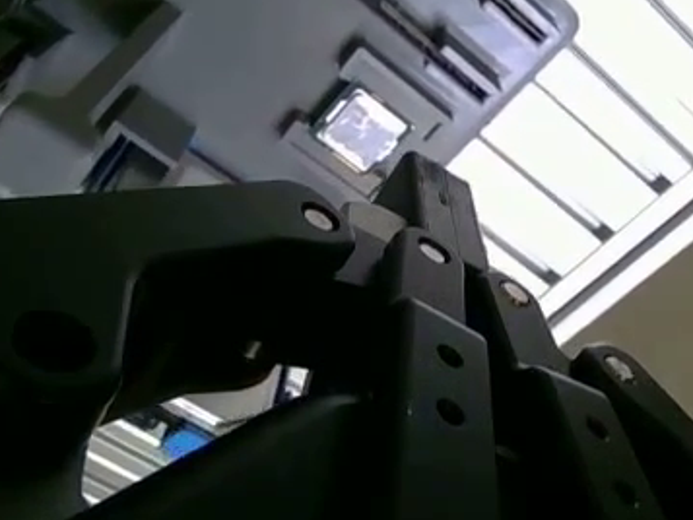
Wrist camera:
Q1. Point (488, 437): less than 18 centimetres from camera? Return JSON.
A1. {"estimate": true}

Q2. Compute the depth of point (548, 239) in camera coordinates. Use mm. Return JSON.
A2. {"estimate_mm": 410}

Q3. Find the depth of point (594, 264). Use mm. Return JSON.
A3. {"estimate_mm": 416}

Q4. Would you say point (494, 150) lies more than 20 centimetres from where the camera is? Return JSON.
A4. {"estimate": true}

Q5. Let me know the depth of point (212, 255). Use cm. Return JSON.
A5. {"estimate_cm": 9.6}

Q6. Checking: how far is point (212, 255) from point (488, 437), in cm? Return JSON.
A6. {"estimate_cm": 4.0}

